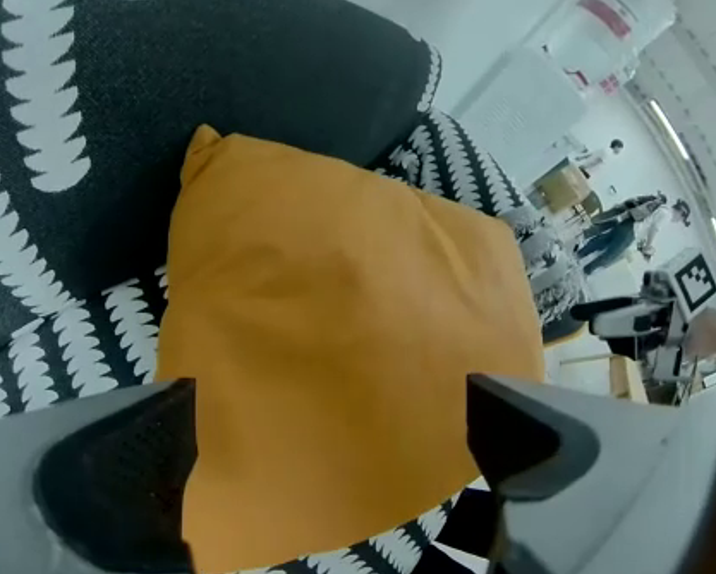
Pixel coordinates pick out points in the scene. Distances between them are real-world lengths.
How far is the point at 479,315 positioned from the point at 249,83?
329mm

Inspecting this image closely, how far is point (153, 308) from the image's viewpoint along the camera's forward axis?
0.25 metres

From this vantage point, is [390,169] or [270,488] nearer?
[270,488]

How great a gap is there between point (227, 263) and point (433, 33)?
558mm

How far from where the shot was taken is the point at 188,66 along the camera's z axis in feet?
0.43

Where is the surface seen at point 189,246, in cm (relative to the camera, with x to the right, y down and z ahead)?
(-12.3, -2.7, 16.6)

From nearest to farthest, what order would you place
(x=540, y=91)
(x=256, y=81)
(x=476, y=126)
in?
(x=256, y=81) < (x=540, y=91) < (x=476, y=126)

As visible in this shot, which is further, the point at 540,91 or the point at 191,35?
the point at 540,91

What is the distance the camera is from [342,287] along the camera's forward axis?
19.5 centimetres

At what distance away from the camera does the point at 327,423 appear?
0.543 feet

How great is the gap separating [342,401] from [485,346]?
17.1 cm

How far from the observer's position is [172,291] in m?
0.17

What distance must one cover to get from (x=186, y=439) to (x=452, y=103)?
3.275 feet

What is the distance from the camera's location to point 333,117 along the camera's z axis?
29.1 cm

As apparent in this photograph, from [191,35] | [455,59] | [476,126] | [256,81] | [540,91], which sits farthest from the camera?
[476,126]

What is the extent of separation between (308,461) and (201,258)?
0.15 metres

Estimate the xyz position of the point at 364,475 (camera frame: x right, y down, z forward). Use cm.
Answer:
(0.6, 13.3, 16.6)

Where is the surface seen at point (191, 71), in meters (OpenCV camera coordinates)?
(-0.128, -0.164, 0.136)

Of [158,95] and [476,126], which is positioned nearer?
[158,95]

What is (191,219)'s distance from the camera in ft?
0.56

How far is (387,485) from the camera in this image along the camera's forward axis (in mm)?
170

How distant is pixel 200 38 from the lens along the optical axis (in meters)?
0.12

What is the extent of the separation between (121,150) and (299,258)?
0.17 meters
